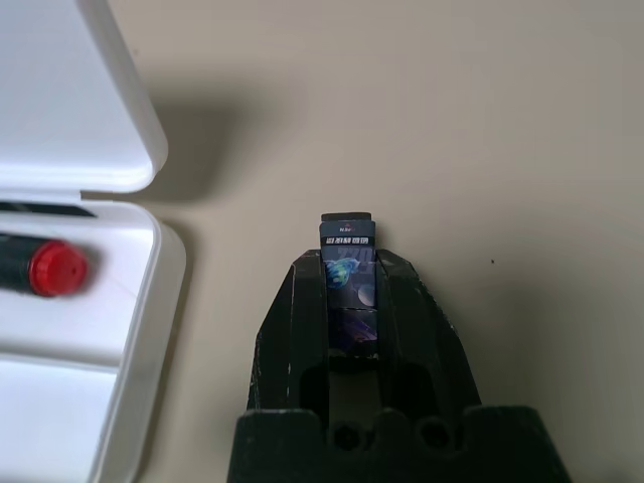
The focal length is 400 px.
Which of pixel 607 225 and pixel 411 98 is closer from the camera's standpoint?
pixel 607 225

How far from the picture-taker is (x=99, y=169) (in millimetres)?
119

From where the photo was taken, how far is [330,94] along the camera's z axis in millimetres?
146

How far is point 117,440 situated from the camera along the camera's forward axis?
0.094 meters

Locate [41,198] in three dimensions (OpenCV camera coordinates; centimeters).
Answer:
(-8.8, -1.3, 12.4)

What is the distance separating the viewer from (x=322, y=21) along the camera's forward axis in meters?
0.163

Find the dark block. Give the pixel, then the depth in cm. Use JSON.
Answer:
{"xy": [349, 272], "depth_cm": 10.4}

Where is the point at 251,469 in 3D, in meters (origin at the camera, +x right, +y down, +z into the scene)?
(-0.009, 0.032, 0.055)

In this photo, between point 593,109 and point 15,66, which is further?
point 593,109

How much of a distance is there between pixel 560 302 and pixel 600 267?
0.016 meters

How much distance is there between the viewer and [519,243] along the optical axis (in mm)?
115

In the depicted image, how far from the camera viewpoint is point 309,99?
0.146 m

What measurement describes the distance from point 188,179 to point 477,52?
0.116 meters

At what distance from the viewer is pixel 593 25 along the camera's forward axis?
0.476ft

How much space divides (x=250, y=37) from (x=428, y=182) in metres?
0.100

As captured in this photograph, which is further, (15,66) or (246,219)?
(246,219)

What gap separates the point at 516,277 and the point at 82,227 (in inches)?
5.33

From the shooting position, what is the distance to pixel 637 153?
121 mm
